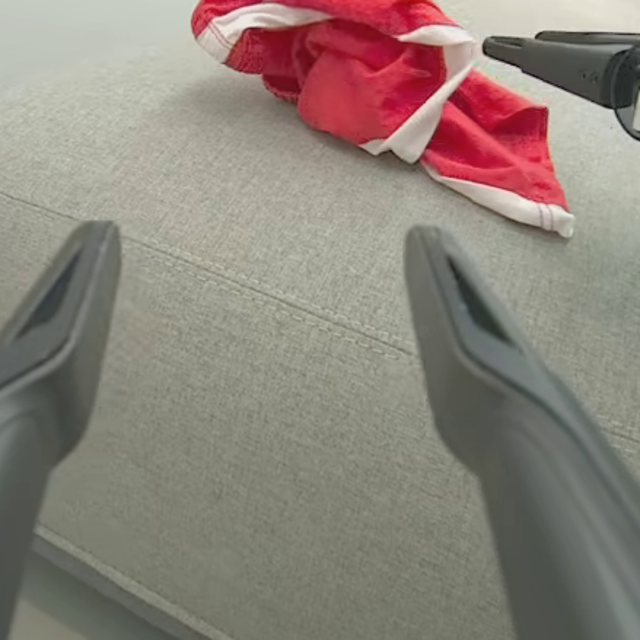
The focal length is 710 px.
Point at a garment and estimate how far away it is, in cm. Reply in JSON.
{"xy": [327, 25], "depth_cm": 39.0}
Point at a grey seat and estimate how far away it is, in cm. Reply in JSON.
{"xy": [261, 506], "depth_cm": 35.3}
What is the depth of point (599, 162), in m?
0.429
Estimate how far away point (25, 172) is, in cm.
41.1
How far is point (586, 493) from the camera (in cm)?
7.0
